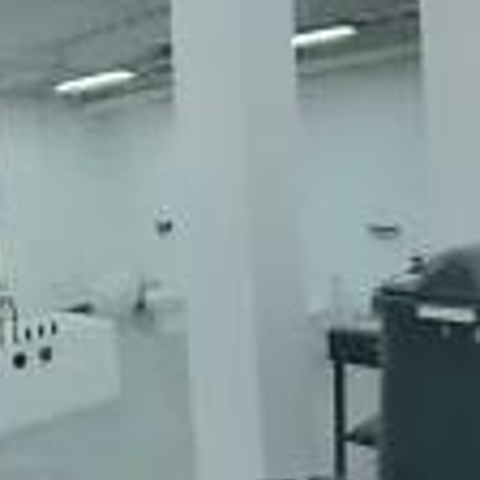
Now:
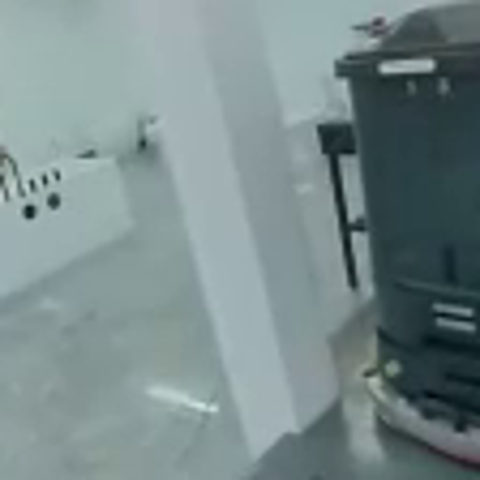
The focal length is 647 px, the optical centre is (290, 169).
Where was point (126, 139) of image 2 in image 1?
[125, 300]
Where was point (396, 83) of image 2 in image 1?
[431, 326]
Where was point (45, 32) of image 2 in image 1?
[66, 179]
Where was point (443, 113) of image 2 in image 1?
[472, 360]
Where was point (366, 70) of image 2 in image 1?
[404, 309]
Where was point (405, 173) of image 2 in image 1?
[427, 412]
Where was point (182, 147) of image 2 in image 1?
[208, 354]
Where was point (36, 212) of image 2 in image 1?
[27, 361]
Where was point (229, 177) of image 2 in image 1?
[251, 393]
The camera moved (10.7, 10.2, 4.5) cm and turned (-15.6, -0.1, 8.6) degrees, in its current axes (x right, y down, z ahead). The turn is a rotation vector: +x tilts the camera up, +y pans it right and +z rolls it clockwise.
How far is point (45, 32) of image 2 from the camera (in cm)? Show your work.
Match in image 1: (66, 179)
Lens distortion: too large to triangulate
Depth by eye ≈ 561.8 cm
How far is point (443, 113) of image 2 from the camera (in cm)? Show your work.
Match in image 1: (472, 360)
Lens distortion: too large to triangulate
Depth by eye ≈ 136.5 cm
